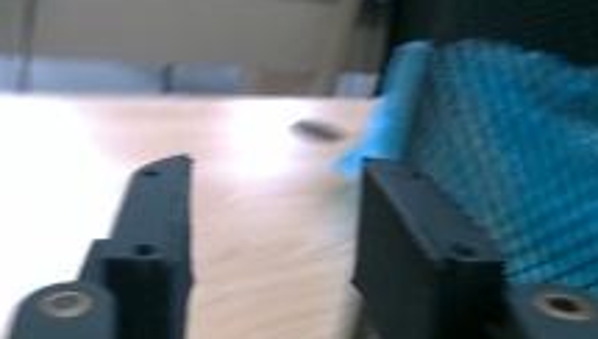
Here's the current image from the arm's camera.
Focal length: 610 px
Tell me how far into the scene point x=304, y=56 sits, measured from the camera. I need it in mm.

2062 millimetres

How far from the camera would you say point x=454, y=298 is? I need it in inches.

3.1 inches

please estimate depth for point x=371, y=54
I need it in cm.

215.5 centimetres

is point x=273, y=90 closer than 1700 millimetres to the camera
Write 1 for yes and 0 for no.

0

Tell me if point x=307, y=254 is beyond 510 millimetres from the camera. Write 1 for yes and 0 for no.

0

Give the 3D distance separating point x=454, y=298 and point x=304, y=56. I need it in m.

2.023 metres

